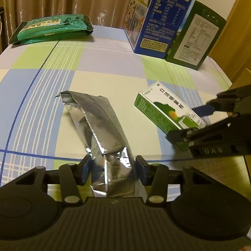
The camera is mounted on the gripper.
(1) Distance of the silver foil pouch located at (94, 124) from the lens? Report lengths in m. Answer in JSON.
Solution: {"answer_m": 0.121}
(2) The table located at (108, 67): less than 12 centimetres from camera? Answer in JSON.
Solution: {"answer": false}
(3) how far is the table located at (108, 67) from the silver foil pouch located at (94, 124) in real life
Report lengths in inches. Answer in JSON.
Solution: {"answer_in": 7.7}
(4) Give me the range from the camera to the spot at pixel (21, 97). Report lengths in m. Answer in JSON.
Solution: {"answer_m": 0.186}
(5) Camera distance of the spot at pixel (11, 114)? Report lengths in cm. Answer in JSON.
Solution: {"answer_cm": 16.7}
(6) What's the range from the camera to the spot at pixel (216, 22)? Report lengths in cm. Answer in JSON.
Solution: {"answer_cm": 24.9}
